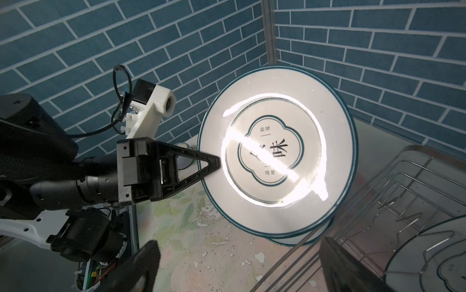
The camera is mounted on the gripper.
If this photo were printed on thin paper, held up to a light and viewed from the back, on which side would the dish rack at column 413, row 196 be: left or right?
left
To push the dish rack at column 413, row 196 off the farther of the photo's left and right edges, which side of it do I poke, right or left?
right
